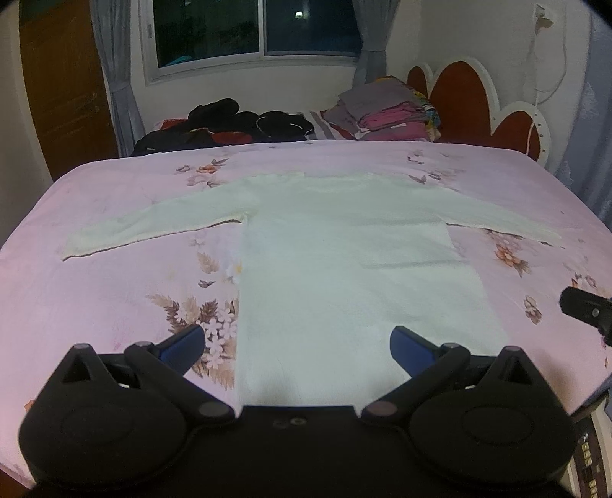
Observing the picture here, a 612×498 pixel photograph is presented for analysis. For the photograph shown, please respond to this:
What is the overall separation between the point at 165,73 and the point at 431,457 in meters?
2.351

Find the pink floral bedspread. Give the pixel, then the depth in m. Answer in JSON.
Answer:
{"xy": [95, 290], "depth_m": 0.365}

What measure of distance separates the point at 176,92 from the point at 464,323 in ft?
7.310

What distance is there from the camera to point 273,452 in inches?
1.86

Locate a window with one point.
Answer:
[256,30]

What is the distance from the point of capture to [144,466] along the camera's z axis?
38 millimetres

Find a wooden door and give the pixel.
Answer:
(65, 88)

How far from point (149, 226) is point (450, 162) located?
2.643 ft

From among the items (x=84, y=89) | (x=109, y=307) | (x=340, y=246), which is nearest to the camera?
(x=109, y=307)

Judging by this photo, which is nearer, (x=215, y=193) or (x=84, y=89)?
(x=215, y=193)

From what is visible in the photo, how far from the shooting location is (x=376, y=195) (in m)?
0.561

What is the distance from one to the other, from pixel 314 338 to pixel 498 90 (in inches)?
63.26

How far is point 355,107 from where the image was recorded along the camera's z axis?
1.624 meters

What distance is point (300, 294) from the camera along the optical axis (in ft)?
1.236

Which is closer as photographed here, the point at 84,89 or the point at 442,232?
the point at 442,232

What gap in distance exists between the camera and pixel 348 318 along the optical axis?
348 mm

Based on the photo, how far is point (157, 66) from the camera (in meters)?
1.553

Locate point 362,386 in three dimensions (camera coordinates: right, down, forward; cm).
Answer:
(6.7, 13.7, 28.2)

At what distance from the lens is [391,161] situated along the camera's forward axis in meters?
0.702

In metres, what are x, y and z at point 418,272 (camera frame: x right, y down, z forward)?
(0.179, 0.020, 0.406)
